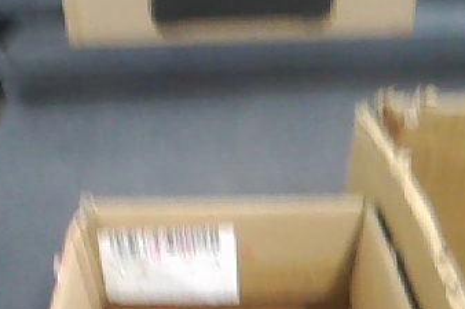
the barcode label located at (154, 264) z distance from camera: 49 centimetres
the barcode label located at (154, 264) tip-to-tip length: 10 centimetres
